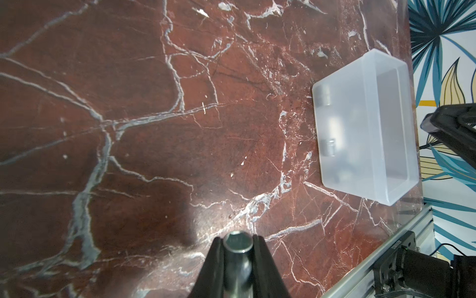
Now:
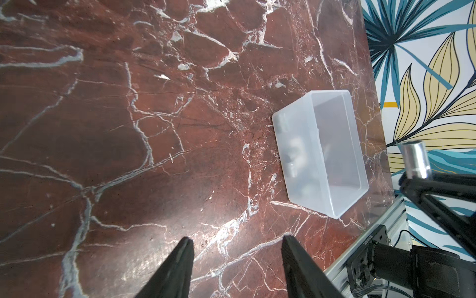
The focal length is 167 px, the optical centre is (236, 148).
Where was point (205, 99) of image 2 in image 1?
[244, 50]
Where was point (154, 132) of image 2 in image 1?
[187, 74]
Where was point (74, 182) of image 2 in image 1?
[94, 111]
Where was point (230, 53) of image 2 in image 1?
[274, 4]
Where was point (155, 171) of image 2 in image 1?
[186, 119]
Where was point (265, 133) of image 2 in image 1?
[303, 105]
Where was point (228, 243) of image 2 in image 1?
[257, 219]
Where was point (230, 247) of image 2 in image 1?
[259, 224]
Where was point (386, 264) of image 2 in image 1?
[420, 273]
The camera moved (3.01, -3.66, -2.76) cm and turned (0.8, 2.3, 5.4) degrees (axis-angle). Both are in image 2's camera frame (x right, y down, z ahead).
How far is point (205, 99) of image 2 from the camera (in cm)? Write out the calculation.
Same point in image 1: (244, 50)
Lens distortion: small, but non-square pixels can throw off triangulation
Estimated depth ≈ 19.8 cm
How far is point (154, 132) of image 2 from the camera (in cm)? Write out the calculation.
Same point in image 1: (187, 74)
Lens distortion: small
Without the rotation = (187, 74) rotated by (-0.8, -2.3, -5.4) degrees = (173, 81)
Disparity in y = 81 - 132 = -51 px
Pixels from centre = 81 - 148 = -67 px
Depth = (focal length · move down - pixels from centre · move ahead) / disparity = (167 · (-3.66) - (-67) · (-2.76)) / (-51) = (-611.22 - 184.92) / (-51) = -796.14 / (-51) = 15.6 cm
